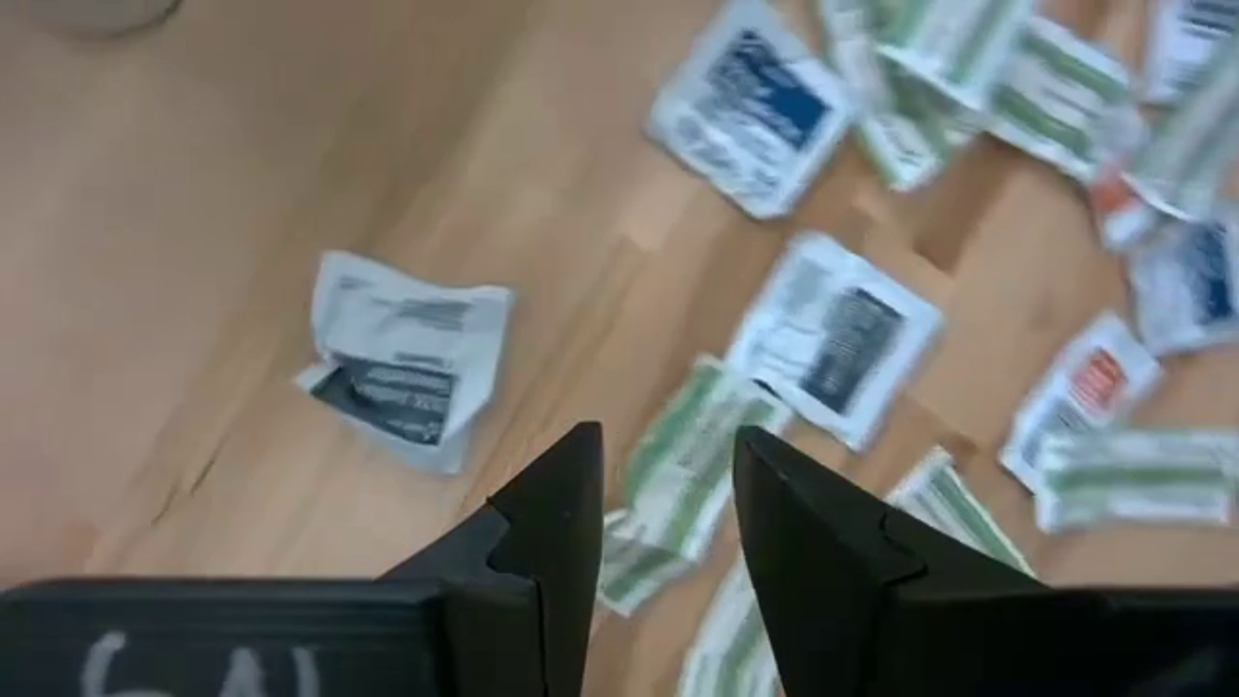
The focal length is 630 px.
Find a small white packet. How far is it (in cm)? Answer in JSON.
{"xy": [837, 335], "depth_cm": 19.2}
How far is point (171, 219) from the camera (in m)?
0.153
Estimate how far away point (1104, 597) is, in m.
0.037
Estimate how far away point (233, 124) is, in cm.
15.4
